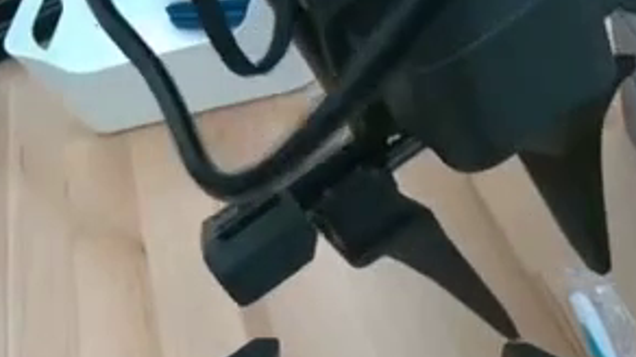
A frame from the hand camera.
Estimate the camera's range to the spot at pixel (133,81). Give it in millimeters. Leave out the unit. 454
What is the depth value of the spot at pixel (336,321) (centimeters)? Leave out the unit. 34
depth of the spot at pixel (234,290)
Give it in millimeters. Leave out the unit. 203
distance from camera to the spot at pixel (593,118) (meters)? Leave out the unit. 0.23
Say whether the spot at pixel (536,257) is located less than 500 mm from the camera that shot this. Yes
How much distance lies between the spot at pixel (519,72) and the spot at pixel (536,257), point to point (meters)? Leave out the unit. 0.18
